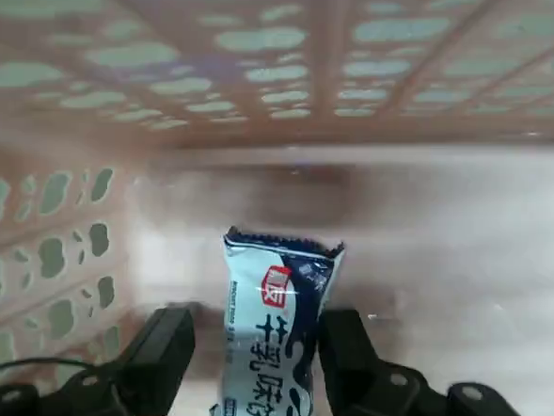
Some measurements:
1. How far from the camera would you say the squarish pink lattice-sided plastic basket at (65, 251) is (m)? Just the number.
0.127
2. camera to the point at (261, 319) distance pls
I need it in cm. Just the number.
14.4
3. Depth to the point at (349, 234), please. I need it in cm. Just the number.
15.5
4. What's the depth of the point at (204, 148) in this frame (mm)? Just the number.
153
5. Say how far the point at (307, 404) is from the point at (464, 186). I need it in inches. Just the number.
4.3
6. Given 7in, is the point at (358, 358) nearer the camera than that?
yes
